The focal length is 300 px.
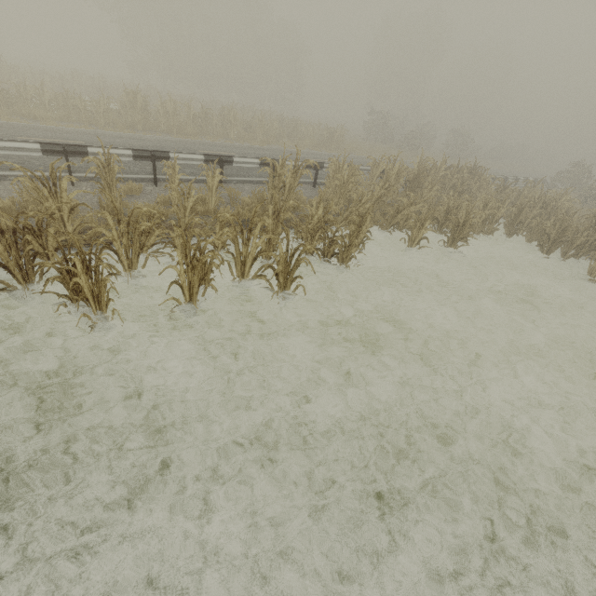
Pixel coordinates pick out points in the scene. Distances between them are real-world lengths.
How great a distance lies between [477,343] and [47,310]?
27.3 feet

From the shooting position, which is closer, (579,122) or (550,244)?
(550,244)

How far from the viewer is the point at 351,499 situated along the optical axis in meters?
3.43

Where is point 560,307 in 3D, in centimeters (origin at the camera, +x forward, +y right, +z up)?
(844, 742, -28)

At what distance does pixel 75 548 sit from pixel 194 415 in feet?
5.15

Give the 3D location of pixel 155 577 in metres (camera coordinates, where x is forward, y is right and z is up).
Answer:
(2.62, -1.25, -2.46)

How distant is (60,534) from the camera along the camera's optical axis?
275 centimetres

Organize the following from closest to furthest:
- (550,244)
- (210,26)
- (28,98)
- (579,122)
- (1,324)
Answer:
(1,324)
(550,244)
(28,98)
(210,26)
(579,122)

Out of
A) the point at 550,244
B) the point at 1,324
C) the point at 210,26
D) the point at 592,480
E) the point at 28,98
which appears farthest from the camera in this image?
the point at 210,26

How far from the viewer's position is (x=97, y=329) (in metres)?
4.47

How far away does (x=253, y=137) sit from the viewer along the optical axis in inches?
802

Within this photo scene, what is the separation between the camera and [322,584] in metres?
2.78

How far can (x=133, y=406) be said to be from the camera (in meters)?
3.90

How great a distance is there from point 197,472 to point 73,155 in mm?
8430

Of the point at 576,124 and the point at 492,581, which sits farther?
the point at 576,124

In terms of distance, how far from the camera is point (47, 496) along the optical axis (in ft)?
9.71

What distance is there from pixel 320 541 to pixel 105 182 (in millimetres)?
7263

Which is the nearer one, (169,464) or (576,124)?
(169,464)

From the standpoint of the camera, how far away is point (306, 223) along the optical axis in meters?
7.59
